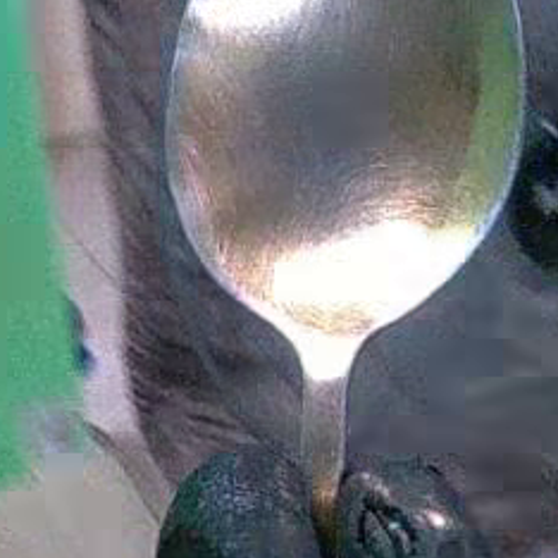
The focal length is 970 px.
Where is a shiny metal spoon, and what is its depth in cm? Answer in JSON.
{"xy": [344, 108], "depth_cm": 11.7}
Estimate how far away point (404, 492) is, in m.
0.083
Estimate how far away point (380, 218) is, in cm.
11.9
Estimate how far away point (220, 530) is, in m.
0.078
